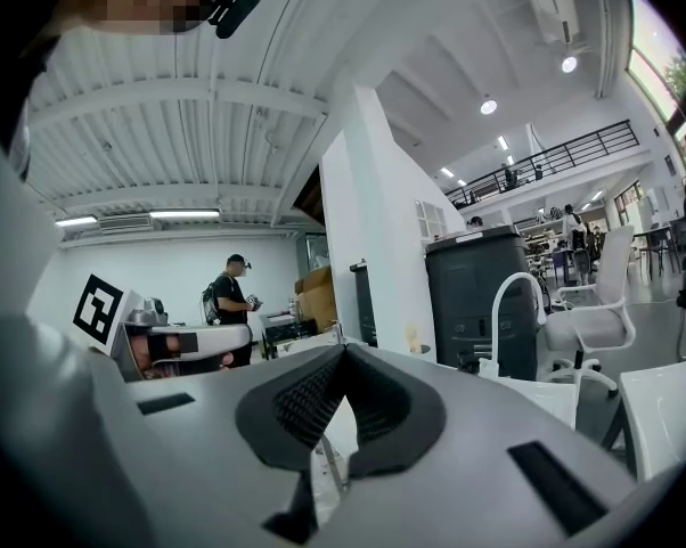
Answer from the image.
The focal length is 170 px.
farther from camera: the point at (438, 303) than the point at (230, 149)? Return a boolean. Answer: false
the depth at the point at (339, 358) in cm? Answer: Relative to the camera, the point at (339, 358) sits at a depth of 10 cm.
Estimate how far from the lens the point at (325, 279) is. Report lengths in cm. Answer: In this image, the depth of the point at (325, 279) is roughly 176 cm.
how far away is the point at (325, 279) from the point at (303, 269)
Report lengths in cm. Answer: The direct distance between the point at (303, 269) and the point at (325, 279) works out to 90 cm.
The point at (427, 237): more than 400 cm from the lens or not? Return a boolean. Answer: false
